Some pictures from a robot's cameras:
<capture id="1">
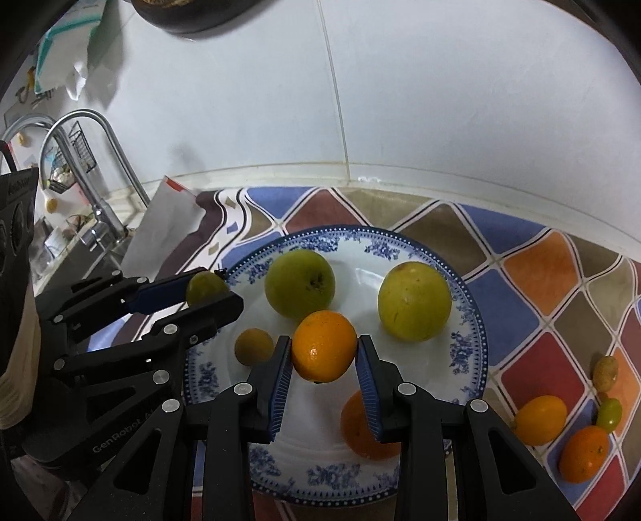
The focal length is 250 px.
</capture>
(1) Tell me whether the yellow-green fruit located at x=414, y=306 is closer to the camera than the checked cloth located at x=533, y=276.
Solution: Yes
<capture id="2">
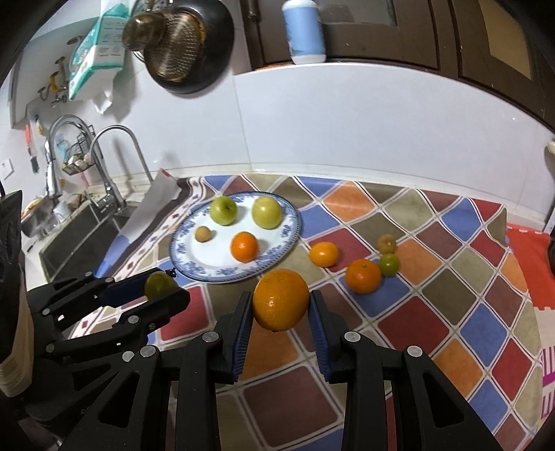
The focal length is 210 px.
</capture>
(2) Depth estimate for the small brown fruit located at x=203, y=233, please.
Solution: Approx. 32.9 cm
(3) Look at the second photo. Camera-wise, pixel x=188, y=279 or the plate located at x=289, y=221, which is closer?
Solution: Pixel x=188, y=279
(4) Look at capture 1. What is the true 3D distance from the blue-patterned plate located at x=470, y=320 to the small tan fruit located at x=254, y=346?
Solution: Approx. 14.7 cm
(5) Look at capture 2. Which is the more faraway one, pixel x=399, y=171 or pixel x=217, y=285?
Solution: Pixel x=399, y=171
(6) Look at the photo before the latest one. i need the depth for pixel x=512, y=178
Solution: Approx. 15.5 cm
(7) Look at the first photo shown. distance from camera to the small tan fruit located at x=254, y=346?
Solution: Approx. 15.2 cm
